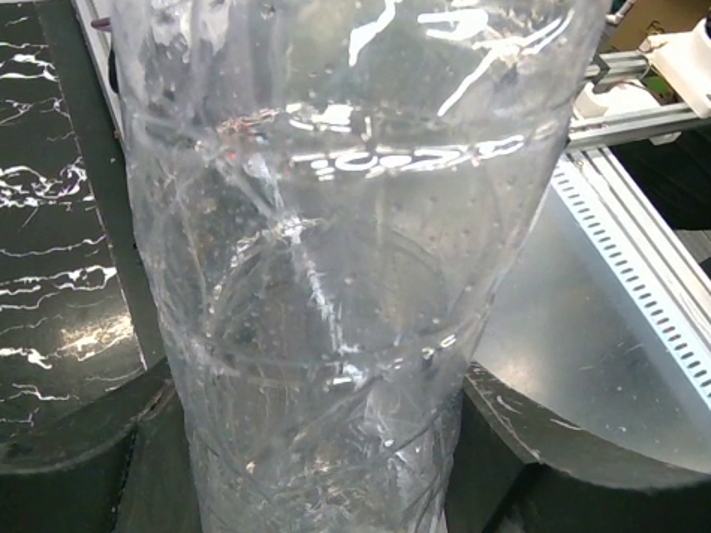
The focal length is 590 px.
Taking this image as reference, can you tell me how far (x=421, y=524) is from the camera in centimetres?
11.1

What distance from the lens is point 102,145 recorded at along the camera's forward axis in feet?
1.925

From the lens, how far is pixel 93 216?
53.9 cm

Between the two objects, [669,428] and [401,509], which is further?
[669,428]

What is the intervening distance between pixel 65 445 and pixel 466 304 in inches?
2.35

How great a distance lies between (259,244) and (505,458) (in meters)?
0.046

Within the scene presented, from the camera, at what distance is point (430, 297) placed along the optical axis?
0.086m

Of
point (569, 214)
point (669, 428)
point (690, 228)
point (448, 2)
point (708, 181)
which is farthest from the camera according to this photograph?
point (690, 228)

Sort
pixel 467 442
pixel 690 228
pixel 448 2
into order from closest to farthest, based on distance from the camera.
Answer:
pixel 448 2 < pixel 467 442 < pixel 690 228

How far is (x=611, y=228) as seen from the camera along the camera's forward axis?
27.78 inches

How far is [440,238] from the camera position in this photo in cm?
8.1

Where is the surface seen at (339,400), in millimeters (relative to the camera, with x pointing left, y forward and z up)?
(3, 91, -21)

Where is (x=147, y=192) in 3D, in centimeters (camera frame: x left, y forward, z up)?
(3.0, 8.3, 1.1)

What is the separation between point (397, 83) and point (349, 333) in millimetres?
35

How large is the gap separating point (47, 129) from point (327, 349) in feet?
1.960

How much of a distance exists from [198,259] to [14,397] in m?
0.439

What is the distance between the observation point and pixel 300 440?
94 mm

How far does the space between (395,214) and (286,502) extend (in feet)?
0.183

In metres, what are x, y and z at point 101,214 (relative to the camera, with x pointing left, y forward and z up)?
(0.240, 0.543, 0.049)

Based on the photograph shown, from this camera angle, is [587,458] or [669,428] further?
[669,428]

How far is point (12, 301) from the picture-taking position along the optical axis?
476mm

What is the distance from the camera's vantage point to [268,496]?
0.330ft

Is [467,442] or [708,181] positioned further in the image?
[708,181]
